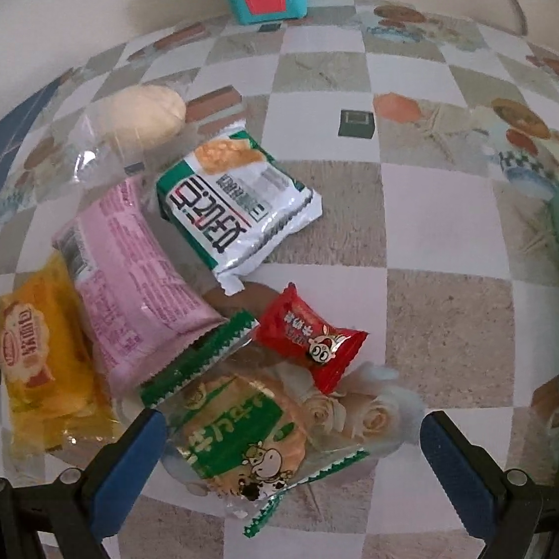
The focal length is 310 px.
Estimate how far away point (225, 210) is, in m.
0.115
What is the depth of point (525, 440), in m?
0.105
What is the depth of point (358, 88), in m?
0.149
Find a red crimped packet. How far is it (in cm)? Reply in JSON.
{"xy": [289, 328], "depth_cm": 11.5}
